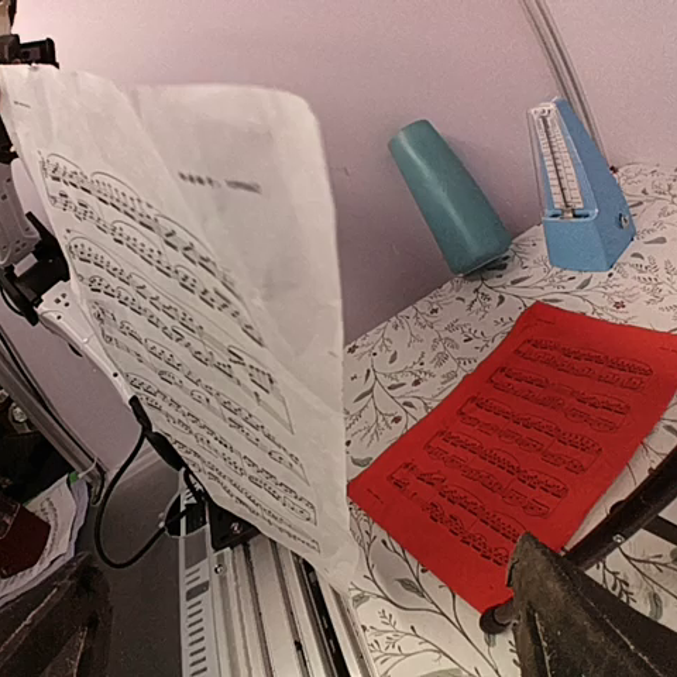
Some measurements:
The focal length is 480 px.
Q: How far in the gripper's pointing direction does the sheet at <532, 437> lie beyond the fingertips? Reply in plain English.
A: I'd say 23 centimetres.
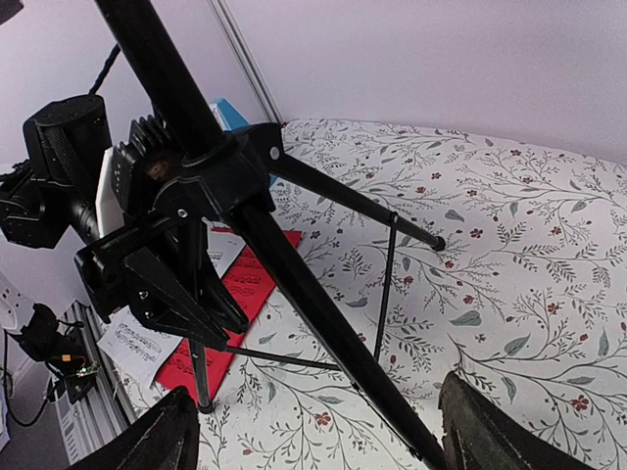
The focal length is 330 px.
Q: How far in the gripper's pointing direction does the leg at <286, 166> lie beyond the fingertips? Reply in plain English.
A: I'd say 10 centimetres.
